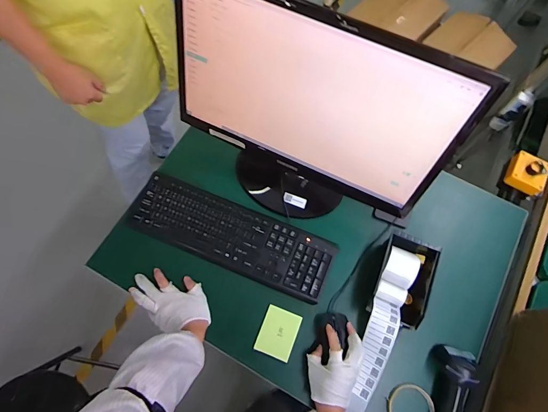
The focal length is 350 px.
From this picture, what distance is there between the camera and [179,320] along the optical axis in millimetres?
699

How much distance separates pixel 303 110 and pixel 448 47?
123.9 centimetres

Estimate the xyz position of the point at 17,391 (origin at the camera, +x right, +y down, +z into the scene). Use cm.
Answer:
(-73.1, 52.8, 100.8)

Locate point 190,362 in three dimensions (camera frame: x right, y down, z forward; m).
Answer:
(-0.135, 0.253, 0.572)

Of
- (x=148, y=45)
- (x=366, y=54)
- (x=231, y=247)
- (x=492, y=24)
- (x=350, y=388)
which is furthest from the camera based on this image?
(x=492, y=24)

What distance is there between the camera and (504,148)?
1.328m

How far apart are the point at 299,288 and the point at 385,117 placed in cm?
37.7

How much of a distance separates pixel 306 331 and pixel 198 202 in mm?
362

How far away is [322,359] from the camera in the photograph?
0.669m

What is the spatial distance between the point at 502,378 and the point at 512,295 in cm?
17.7

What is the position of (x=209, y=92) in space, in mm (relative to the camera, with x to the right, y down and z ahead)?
(-127, -222, 694)

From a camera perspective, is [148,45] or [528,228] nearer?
[528,228]

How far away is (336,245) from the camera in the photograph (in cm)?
78.4

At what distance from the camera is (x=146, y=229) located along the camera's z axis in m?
0.774

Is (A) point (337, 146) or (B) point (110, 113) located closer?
(A) point (337, 146)

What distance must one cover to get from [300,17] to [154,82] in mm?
621

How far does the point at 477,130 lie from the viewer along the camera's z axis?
5.360ft

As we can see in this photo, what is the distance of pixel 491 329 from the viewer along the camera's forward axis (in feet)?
2.394

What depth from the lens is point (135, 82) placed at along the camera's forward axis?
3.237 ft

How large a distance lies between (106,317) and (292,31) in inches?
53.72

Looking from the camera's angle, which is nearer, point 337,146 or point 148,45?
point 337,146

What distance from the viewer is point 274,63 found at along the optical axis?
639 mm

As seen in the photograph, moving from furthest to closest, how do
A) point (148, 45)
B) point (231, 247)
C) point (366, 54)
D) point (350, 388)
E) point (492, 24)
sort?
point (492, 24), point (148, 45), point (231, 247), point (350, 388), point (366, 54)
